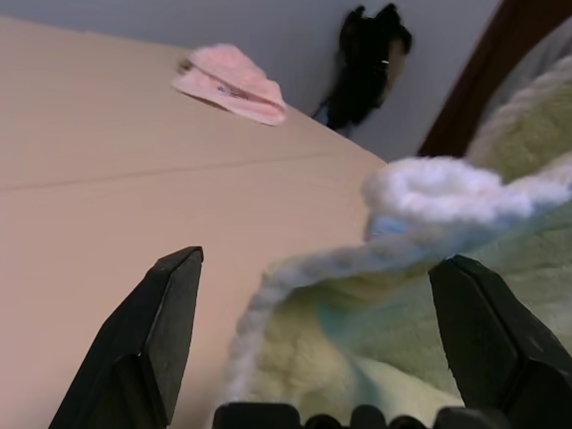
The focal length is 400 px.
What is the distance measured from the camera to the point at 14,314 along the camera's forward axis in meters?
0.23

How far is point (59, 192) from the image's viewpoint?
1.148 ft

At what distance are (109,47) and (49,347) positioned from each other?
76.2 cm

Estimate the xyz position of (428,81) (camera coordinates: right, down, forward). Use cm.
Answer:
(76.4, -71.6, 214.4)

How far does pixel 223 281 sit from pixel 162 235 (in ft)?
0.24

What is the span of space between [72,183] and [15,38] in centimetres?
47.8

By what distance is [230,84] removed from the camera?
773 millimetres

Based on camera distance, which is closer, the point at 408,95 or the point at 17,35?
the point at 17,35

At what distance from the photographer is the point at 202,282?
0.32m

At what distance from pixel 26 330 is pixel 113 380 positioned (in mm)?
204

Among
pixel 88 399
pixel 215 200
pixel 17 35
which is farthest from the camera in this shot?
pixel 17 35

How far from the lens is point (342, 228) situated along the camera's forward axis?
48.7 centimetres

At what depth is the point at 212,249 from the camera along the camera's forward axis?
0.36 meters

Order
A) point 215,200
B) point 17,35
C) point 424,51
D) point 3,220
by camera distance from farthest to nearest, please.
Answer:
point 424,51
point 17,35
point 215,200
point 3,220

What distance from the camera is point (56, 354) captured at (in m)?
0.22

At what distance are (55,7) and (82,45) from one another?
1.241ft

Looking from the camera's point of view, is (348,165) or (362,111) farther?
(362,111)

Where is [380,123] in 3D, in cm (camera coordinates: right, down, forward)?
(54.1, -52.4, 229.1)

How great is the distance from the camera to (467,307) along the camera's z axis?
0.10 m

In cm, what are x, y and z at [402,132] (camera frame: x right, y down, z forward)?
(66.6, -47.1, 228.6)

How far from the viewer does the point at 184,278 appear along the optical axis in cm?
10.5

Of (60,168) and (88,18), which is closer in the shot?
(60,168)

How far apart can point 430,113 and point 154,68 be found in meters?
1.80
